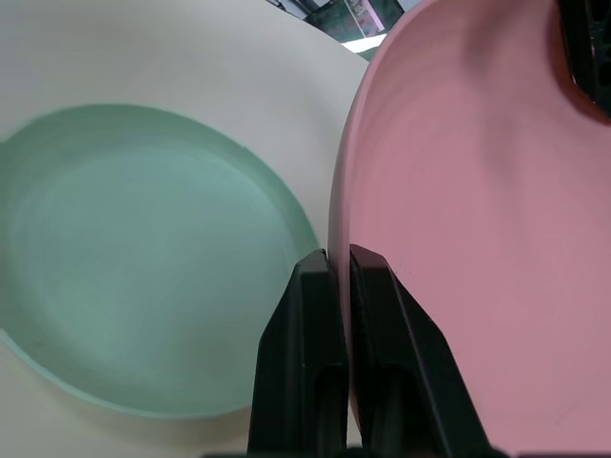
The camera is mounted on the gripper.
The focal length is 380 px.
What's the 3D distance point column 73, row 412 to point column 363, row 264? roughly 5.5 inches
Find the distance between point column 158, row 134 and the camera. roughly 9.4 inches
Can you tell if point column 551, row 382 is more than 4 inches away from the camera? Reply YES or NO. YES
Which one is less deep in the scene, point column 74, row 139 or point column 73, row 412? point column 73, row 412
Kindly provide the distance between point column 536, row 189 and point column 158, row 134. roughly 8.3 inches
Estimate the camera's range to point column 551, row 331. roughly 5.6 inches
